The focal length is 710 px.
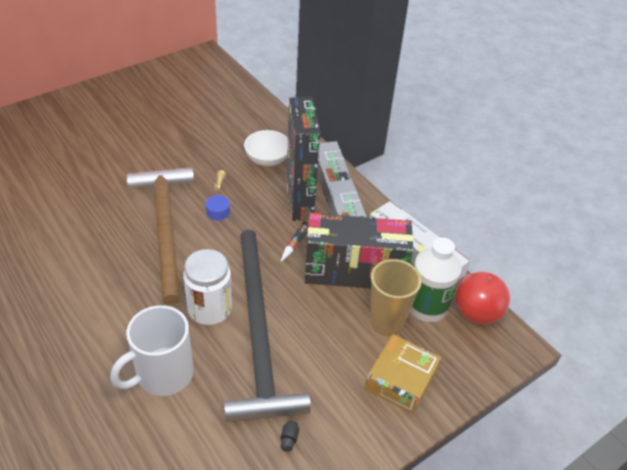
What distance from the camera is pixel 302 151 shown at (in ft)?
3.516

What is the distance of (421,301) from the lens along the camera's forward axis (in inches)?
40.34

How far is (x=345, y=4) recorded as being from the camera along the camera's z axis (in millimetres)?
2142

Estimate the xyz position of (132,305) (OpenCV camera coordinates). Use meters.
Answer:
(-0.268, 0.104, 1.044)

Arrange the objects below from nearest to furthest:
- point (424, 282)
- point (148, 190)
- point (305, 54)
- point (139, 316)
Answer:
point (139, 316) → point (424, 282) → point (148, 190) → point (305, 54)

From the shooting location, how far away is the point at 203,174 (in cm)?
124.9

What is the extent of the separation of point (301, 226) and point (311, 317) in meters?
0.174

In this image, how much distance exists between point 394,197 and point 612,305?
0.760 meters

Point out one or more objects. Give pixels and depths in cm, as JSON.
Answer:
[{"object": "hammer", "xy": [261, 351], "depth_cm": 97.0}, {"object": "marker", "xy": [296, 239], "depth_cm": 113.2}, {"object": "box", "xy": [402, 373], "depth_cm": 95.1}, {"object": "jar", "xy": [208, 287], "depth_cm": 96.5}]

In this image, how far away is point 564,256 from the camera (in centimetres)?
224.5

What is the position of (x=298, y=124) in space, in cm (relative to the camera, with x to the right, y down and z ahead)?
(-2.3, -16.6, 106.2)

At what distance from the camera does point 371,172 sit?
2472 mm

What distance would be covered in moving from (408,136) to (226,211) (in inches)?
61.84

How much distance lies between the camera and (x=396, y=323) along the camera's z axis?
39.46 inches

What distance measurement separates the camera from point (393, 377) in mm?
946

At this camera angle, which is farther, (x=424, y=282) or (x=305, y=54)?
(x=305, y=54)

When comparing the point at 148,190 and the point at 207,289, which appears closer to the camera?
the point at 207,289

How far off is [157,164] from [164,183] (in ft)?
0.270
